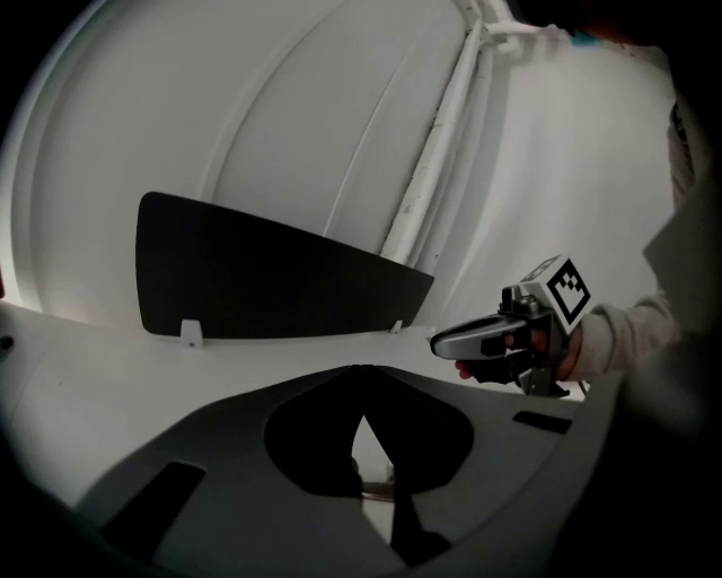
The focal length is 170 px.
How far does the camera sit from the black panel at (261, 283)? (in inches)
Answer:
Estimated at 11.1in.
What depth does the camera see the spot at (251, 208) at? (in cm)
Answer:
Close to 31.4cm.
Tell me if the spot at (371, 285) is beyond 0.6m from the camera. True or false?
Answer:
False.
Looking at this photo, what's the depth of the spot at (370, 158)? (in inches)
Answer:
The spot at (370, 158) sits about 16.9in away.
